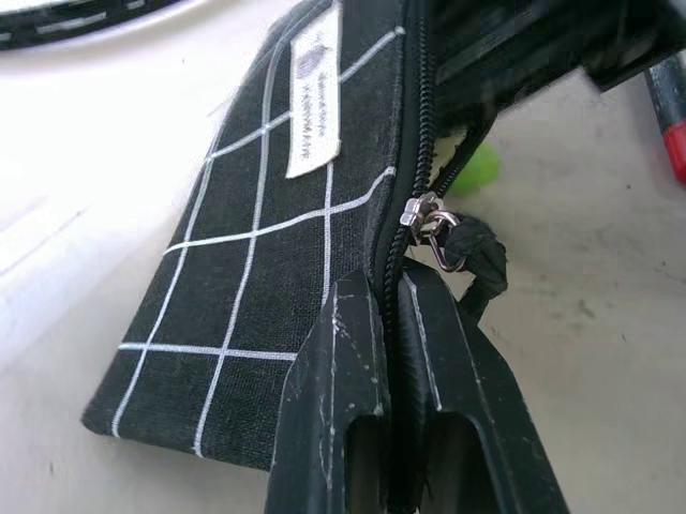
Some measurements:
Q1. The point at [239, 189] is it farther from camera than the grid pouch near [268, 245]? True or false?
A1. True

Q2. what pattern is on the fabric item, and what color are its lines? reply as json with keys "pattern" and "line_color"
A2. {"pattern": "grid", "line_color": "white"}

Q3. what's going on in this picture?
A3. a dark gripper is at the zippered edge of a black fabric pouch on a pale surface, with a few other things partly in view around it.

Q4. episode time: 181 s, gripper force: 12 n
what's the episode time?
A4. the episode time is 181 s.

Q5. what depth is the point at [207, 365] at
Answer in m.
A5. 0.125

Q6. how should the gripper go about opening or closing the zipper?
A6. hold the fabric steady and pull the zipper tab gently along the track so it doesn't snag.

